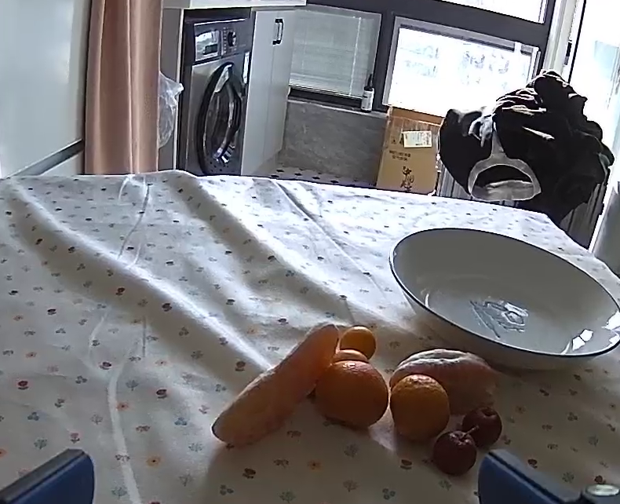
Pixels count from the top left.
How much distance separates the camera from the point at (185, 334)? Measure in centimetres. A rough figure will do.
Somewhere near 39 cm.
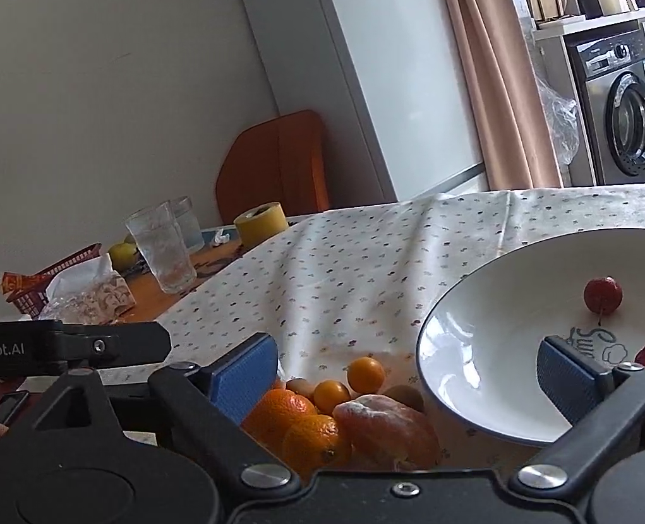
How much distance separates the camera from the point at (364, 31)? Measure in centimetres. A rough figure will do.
Somewhere near 106 cm.
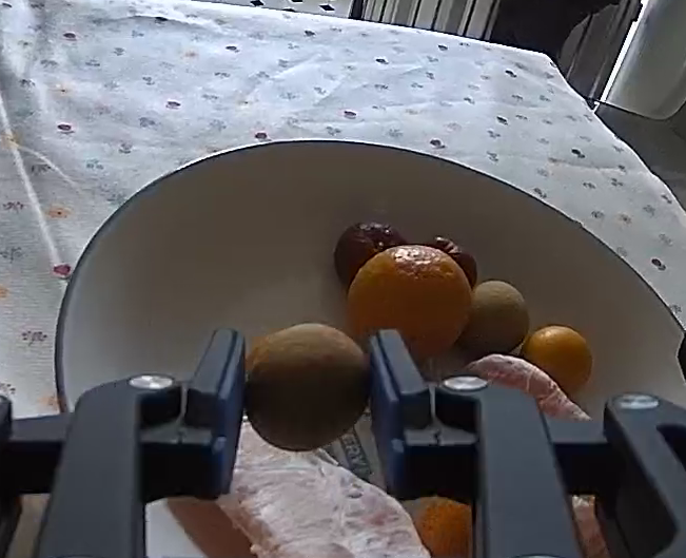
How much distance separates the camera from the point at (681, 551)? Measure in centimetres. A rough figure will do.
Somewhere near 6 cm.
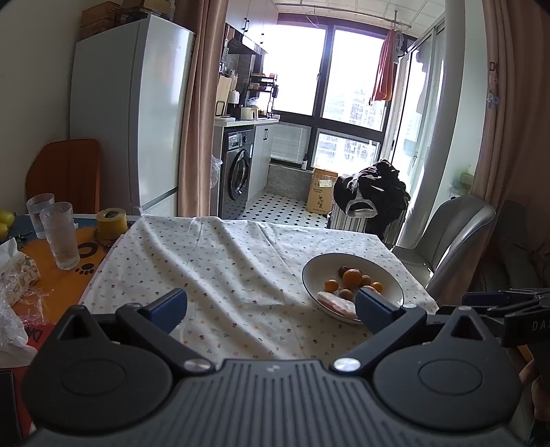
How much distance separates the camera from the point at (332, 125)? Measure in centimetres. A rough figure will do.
Somewhere near 270 cm.
